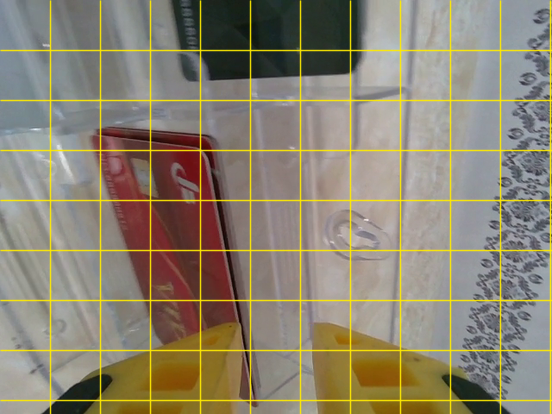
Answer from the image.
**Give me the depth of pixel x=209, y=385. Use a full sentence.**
The camera sees pixel x=209, y=385 at a depth of 6.2 cm.

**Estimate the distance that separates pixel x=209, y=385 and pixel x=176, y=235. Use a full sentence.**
From pixel x=209, y=385 to pixel x=176, y=235 it is 4.5 cm.

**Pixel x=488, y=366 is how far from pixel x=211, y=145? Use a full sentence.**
Measured in 3D, the distance from pixel x=211, y=145 to pixel x=488, y=366 is 60.3 cm.

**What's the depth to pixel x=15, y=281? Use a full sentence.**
The depth at pixel x=15, y=281 is 12.2 cm.

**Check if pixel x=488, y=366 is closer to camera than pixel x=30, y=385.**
no

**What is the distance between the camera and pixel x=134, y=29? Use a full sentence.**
Pixel x=134, y=29 lies at roughly 12.7 cm from the camera.

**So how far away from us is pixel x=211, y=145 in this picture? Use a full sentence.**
The camera's distance to pixel x=211, y=145 comes out to 7.5 cm.

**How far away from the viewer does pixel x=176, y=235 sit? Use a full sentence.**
From the viewpoint of this photo, pixel x=176, y=235 is 9.6 cm away.

